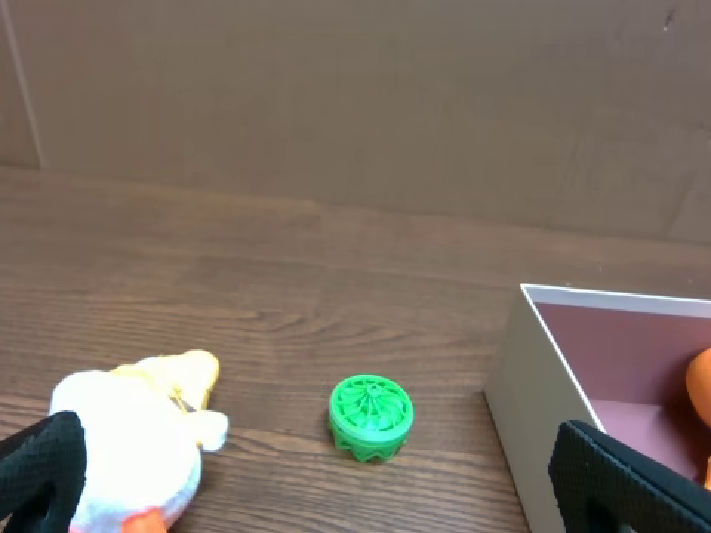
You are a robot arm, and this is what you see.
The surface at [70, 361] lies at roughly 0.324 metres from the camera.
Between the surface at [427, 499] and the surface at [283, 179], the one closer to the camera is the surface at [427, 499].
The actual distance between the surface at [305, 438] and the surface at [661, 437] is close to 0.240 metres.
